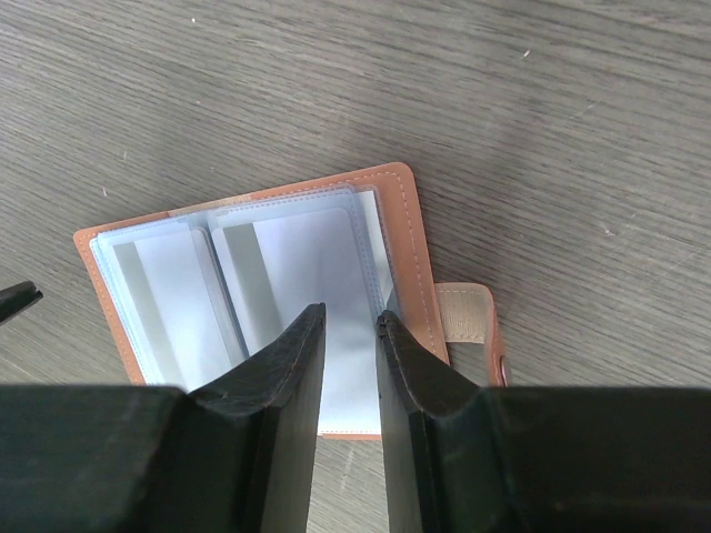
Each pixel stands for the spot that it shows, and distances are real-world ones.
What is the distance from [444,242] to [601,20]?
0.070 m

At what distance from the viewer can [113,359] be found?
22.6cm

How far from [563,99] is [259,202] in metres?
0.098

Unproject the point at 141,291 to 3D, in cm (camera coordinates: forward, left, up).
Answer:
(18.4, 9.2, -1.1)

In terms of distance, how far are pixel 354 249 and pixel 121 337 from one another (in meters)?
0.132

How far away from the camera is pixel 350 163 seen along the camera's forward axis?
0.461 feet

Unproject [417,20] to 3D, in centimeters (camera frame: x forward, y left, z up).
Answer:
(11.9, -1.7, 6.8)

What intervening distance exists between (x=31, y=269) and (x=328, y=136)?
0.614 ft

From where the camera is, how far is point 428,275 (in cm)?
14.1

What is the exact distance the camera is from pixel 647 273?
0.119 m

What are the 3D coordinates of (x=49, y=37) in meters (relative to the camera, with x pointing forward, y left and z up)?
(0.168, 0.120, 0.089)

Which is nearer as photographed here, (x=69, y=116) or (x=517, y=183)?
(x=517, y=183)

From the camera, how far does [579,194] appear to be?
11.9cm

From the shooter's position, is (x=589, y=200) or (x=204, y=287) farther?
(x=204, y=287)

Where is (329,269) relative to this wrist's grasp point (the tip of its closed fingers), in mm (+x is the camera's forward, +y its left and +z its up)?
(1, 7, 17)

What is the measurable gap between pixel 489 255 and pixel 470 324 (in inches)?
0.96

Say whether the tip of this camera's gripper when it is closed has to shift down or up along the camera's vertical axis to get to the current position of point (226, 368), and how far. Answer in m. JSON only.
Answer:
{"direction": "down", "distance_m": 0.025}

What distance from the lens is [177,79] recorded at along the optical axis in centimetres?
15.3

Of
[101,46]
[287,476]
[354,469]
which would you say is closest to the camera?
[287,476]

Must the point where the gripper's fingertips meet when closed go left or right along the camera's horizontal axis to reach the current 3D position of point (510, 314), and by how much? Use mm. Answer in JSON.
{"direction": "right", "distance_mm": 52}

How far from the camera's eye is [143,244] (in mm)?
175

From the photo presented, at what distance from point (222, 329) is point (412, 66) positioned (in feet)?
0.395

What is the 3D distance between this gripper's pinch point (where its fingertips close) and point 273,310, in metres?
0.032

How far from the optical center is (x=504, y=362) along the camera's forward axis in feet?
0.473

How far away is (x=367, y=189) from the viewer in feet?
0.450

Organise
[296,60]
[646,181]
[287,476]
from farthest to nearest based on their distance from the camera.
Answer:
[296,60], [646,181], [287,476]

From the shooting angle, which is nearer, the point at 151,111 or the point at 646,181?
the point at 646,181
